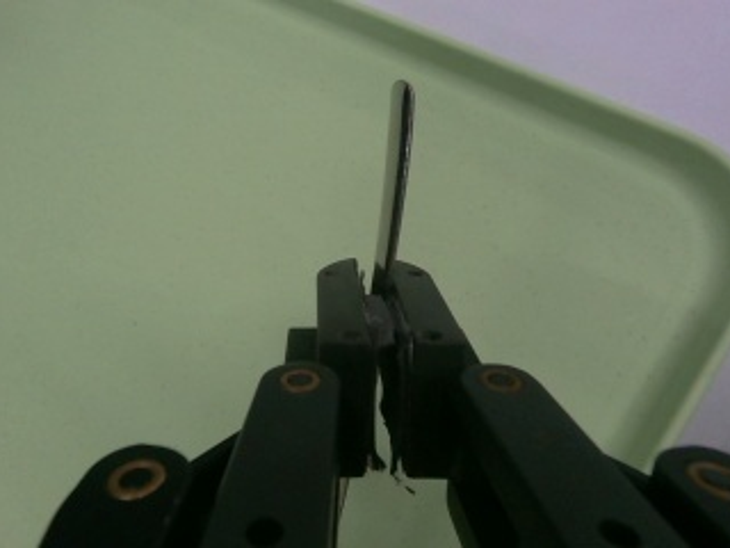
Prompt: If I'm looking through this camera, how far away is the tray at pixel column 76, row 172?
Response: 19.8 cm

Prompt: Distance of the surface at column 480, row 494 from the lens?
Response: 6.8 cm

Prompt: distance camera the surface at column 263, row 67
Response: 19.4 cm

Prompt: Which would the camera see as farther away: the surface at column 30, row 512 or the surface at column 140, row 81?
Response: the surface at column 140, row 81

